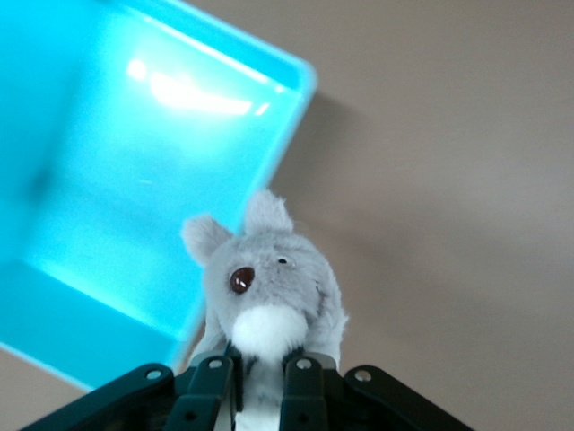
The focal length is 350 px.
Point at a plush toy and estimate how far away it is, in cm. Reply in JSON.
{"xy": [272, 289], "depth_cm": 13.1}
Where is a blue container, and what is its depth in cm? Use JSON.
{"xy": [148, 114], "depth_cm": 34.5}
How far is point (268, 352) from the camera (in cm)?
12.2
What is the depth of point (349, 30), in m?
0.314
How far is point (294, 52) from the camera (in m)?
0.322
